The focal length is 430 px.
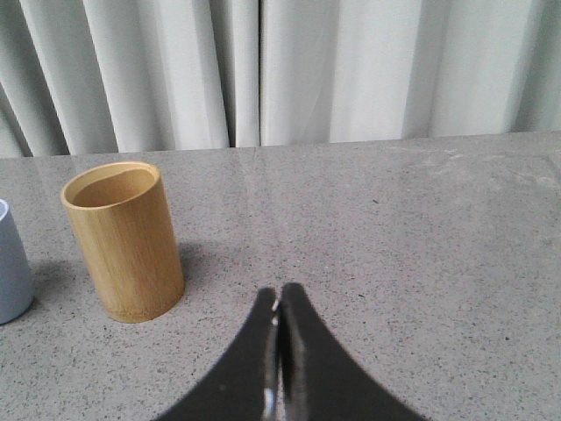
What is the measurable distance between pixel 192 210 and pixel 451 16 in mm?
479

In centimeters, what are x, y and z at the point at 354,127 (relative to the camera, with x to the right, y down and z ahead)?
(13.1, -12.4, 73.6)

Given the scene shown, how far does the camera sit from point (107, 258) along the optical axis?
0.357m

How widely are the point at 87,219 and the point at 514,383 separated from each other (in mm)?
349

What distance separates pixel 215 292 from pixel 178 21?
412mm

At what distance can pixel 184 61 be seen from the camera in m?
0.660

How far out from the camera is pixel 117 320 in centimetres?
40.4

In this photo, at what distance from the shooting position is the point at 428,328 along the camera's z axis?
379mm

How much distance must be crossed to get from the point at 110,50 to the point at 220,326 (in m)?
0.469

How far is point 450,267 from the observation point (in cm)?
44.4

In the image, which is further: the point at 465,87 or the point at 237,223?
the point at 465,87

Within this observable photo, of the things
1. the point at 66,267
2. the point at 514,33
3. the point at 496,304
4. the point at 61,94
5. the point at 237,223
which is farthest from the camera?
the point at 61,94

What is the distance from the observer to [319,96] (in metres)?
0.711

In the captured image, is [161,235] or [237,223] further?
[237,223]

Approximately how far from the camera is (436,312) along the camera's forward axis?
0.394m

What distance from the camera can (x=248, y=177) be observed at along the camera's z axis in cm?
63.1

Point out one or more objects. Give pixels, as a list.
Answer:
- cup (10,264)

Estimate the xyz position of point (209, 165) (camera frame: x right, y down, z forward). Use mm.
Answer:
(-106, -55, 673)
